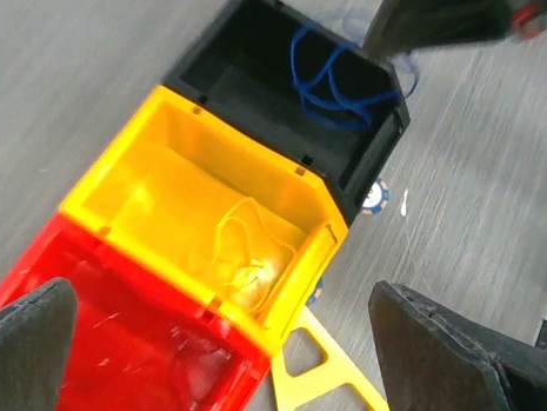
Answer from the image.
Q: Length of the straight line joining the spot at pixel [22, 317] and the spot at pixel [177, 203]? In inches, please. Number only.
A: 12.8
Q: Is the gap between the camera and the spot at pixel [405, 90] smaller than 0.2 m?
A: No.
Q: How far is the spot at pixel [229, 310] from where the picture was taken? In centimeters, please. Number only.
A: 32.7
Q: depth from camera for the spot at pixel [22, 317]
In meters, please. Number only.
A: 0.105
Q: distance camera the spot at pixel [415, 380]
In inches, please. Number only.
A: 4.5
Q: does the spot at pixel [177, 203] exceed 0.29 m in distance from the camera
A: Yes.
